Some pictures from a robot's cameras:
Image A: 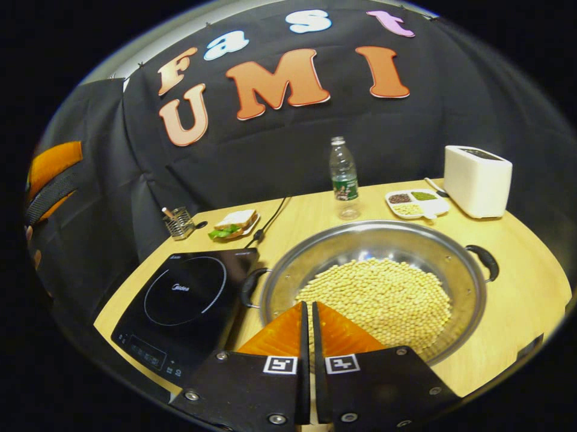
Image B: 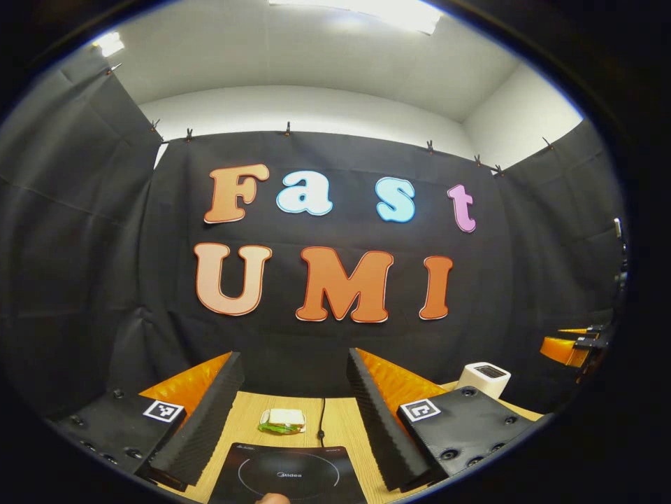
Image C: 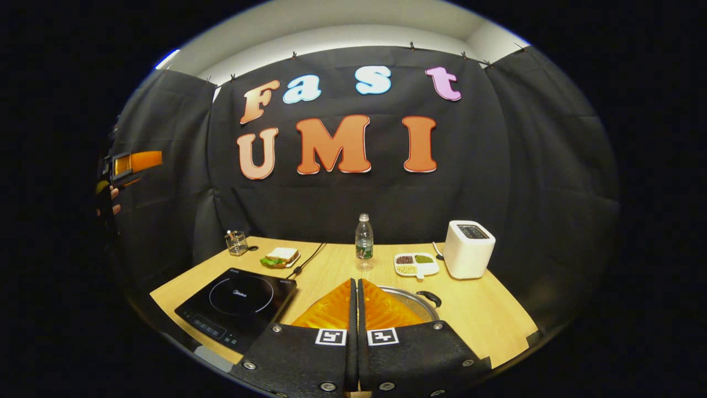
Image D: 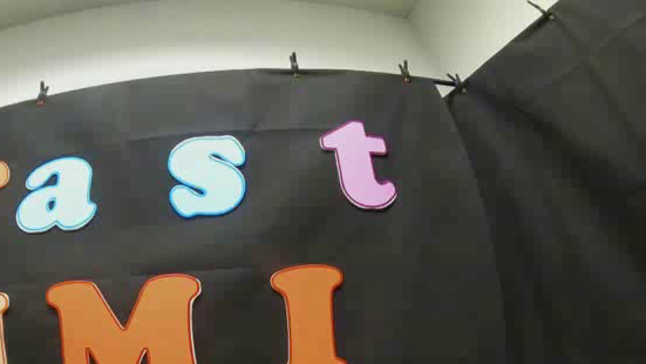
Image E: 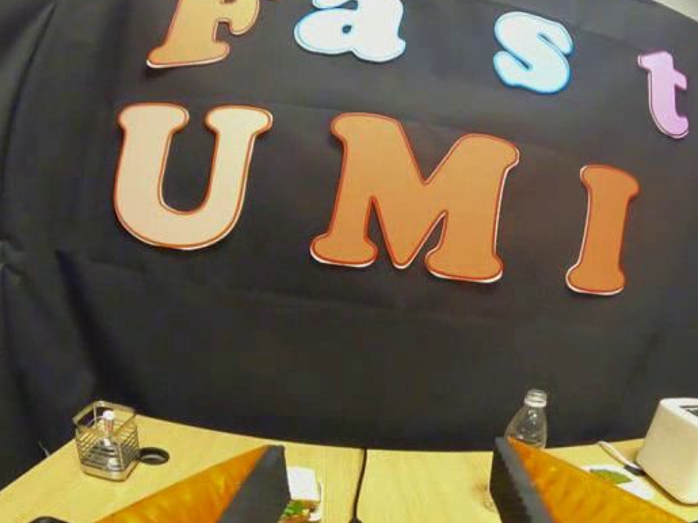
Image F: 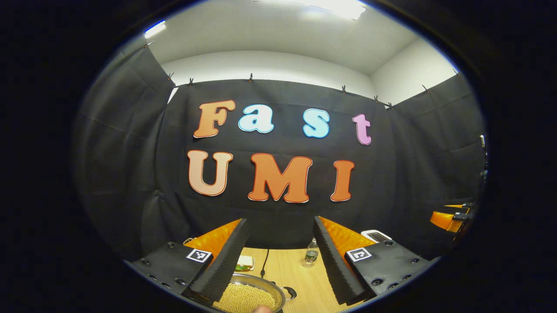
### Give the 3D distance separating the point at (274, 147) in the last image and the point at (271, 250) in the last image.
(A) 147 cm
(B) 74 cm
B

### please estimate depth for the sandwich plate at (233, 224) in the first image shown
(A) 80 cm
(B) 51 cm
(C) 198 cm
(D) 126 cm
B

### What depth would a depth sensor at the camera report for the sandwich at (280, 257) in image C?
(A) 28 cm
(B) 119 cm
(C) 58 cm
C

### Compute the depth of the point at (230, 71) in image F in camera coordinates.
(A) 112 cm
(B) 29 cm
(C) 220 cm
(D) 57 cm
A

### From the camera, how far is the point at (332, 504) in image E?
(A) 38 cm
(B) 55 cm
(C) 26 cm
B

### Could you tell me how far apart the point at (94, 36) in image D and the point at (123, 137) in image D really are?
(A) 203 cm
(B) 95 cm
B

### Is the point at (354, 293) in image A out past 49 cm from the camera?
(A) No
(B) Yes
A

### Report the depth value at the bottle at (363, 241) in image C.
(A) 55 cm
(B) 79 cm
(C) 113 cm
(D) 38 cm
A

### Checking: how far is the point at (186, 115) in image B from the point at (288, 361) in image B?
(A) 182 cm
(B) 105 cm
A

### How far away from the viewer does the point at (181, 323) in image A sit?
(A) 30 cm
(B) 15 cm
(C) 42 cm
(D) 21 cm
D

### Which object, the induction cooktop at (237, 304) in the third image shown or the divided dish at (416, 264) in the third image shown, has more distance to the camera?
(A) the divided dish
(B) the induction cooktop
A

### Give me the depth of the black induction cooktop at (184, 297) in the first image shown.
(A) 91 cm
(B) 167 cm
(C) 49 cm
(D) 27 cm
D

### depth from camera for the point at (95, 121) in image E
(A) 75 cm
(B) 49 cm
A

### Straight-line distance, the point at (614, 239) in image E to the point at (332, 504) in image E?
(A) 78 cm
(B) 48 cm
A

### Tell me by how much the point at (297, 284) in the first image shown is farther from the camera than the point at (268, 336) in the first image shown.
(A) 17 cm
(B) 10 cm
A

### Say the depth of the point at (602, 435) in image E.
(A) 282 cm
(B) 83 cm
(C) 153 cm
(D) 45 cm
B

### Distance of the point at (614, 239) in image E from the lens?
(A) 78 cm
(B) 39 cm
A

